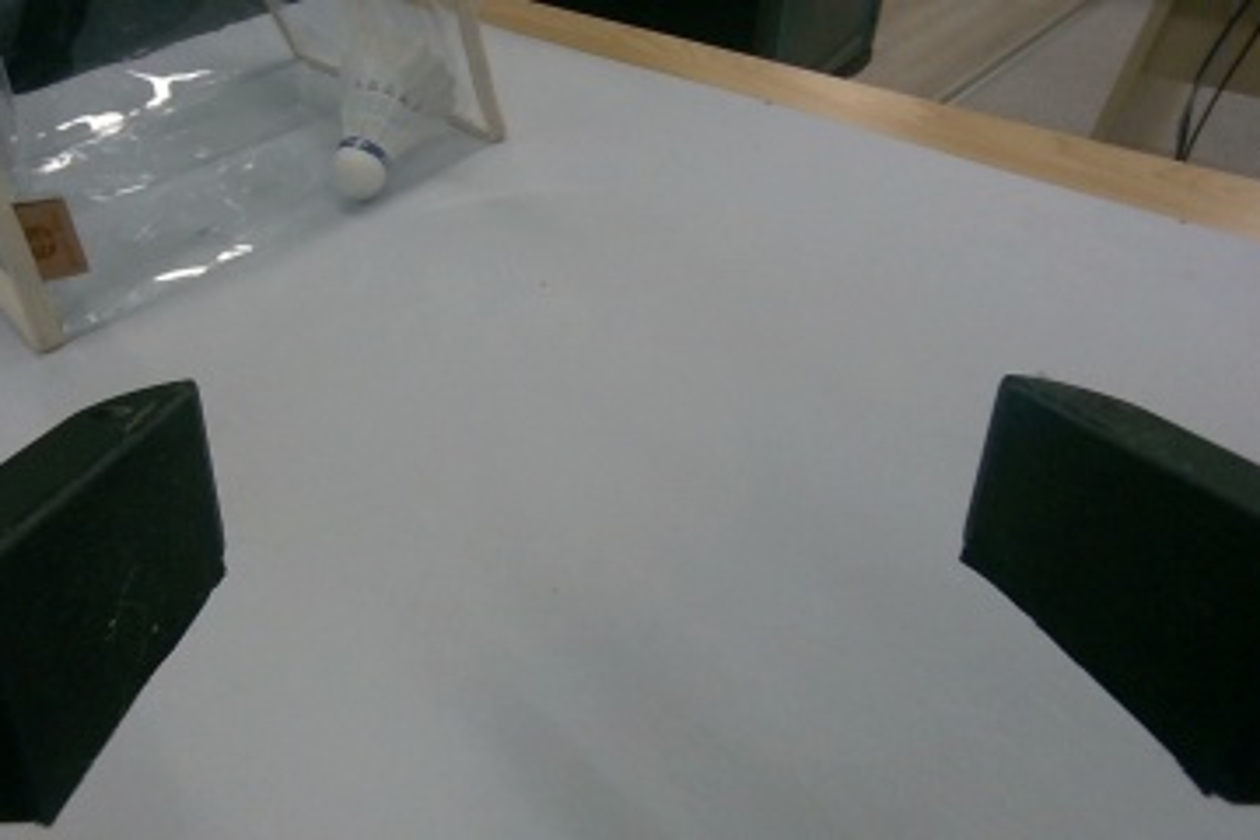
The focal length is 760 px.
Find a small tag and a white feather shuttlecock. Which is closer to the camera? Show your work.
Small tag: at (47, 222), depth ≈ 28.9 cm
White feather shuttlecock: at (397, 75), depth ≈ 37.6 cm
Comparison: 28.9 < 37.6
Closer to the camera: small tag
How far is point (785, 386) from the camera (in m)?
0.268
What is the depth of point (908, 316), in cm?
28.9
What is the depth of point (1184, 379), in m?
0.255
